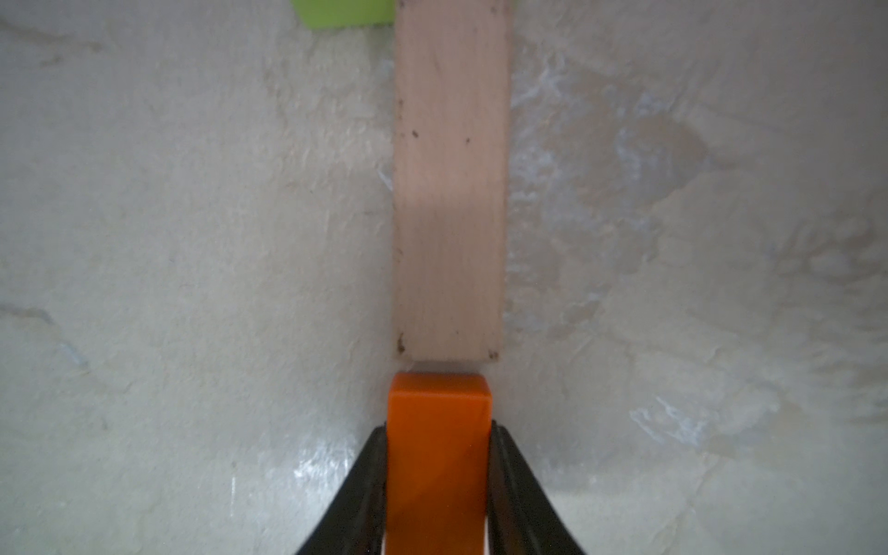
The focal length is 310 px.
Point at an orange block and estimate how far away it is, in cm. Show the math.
Pixel: (439, 405)
Opposite edges: (387, 463), (487, 466)
Size in the image = √((487 − 387)² + (466 − 463)²) = 100 px
Actual size ≈ 2.7 cm
Depth = focal length × actual size / size in the image = 310 × 2.7 / 100 = 8.4 cm
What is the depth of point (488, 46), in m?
0.08
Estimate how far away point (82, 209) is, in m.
0.09
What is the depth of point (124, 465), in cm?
10.0
